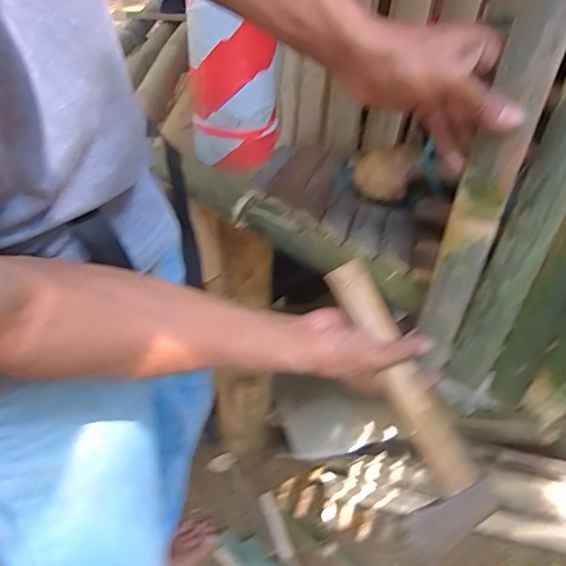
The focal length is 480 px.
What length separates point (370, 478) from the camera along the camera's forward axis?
104.0 centimetres

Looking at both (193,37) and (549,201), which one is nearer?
(549,201)

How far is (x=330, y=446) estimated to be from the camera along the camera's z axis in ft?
3.089

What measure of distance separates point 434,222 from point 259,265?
1.093 ft

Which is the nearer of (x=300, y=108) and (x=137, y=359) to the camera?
(x=137, y=359)

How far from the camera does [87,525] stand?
0.413 m

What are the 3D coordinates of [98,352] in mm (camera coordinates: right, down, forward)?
(-120, 45, 319)

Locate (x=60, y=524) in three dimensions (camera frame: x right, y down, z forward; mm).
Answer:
(-178, 192, 401)

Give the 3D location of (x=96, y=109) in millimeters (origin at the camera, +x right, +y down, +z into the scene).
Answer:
(-119, -111, 302)

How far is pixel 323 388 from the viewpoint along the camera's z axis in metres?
1.050

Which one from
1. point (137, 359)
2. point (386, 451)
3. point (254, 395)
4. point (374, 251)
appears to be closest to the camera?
point (137, 359)

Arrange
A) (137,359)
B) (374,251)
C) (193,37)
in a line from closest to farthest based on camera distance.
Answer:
(137,359), (374,251), (193,37)

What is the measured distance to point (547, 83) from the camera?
307 mm

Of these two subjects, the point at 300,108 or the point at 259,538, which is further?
the point at 259,538

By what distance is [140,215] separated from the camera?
17.39 inches

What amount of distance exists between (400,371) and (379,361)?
4.7 centimetres

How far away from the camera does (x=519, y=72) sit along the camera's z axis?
317 mm

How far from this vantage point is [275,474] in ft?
3.506

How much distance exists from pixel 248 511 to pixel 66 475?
69.3 cm

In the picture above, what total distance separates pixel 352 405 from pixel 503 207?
71.4cm

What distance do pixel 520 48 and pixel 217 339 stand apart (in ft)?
0.989

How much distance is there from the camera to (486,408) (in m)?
1.035

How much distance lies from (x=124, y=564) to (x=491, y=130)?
47.1 cm
